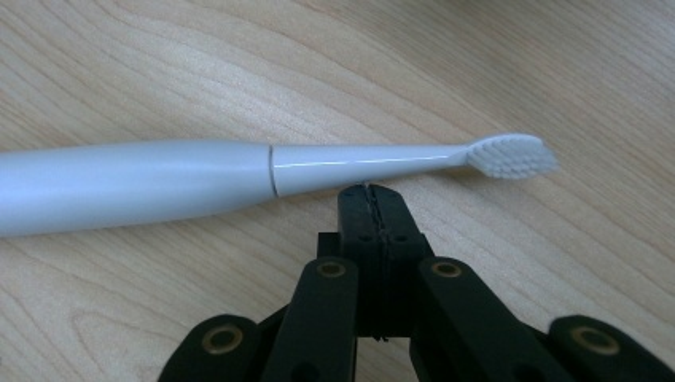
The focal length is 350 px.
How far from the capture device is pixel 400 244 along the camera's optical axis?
0.074m

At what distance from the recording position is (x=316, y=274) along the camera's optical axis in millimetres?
68

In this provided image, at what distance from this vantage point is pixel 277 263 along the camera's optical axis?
114mm

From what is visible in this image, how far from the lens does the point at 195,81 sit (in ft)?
0.396

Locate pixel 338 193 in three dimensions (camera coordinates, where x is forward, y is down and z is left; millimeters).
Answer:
(101, 1, 0)

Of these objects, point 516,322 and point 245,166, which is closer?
point 516,322

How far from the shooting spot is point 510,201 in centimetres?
11.8

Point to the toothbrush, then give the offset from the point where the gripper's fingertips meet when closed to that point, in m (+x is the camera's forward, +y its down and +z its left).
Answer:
(159, 183), offset (-0.012, -0.009, 0.060)

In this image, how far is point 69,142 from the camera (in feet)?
0.386

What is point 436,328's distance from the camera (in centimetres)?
6.2

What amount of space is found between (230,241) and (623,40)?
157mm

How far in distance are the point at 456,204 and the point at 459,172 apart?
1.1 centimetres

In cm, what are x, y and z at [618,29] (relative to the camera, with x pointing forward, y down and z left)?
(12.5, -5.9, -10.2)

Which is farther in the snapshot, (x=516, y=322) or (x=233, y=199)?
(x=233, y=199)

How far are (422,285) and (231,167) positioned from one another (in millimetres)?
65

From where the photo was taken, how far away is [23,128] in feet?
0.386

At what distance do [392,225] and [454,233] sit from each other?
0.045 meters
